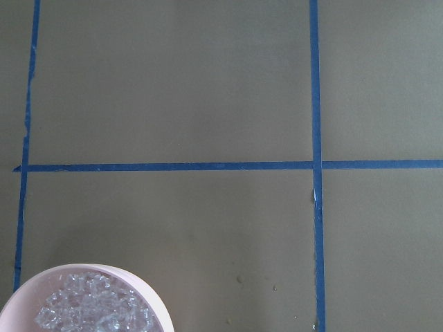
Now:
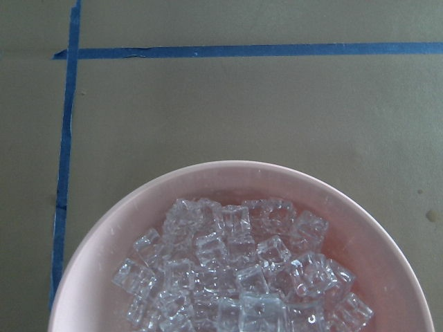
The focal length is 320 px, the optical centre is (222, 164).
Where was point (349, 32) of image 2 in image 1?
[193, 155]
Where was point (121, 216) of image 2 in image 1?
[27, 289]
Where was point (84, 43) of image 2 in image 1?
[31, 161]
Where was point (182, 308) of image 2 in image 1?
out of view
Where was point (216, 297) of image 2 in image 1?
out of view
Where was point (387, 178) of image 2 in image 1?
[213, 253]
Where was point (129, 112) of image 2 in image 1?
[58, 207]
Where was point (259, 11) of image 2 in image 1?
[138, 140]
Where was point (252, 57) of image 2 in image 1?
[132, 172]
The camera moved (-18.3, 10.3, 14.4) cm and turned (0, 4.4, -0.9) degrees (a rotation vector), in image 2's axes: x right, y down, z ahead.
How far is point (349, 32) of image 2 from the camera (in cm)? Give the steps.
Match in image 1: (193, 155)
Lens distortion: small
With the camera's turn undone = (193, 155) rotated by (0, -4.4, 0.9) degrees = (168, 154)
Shift in x = 168 - 349 = -181 px
Pixels from centre = 168 - 222 = -54 px
Depth = (focal length · move right - pixels from centre · move ahead) / shift = (320 · (-18.3) - (-54) · 14.4) / (-181) = (-5856 - (-777.6)) / (-181) = -5078.4 / (-181) = 28.1 cm
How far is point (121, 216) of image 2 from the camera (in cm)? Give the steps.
Match in image 1: (27, 289)
Lens distortion: small
With the camera's turn undone = (27, 289) rotated by (0, -4.4, 0.9) degrees = (-11, 292)
Shift in x = -11 - 121 = -132 px
Pixels from centre = -11 - 222 = -233 px
Depth = (focal length · move right - pixels from centre · move ahead) / shift = (320 · (-18.3) - (-233) · 14.4) / (-132) = (-5856 - (-3355.2)) / (-132) = -2500.8 / (-132) = 18.9 cm
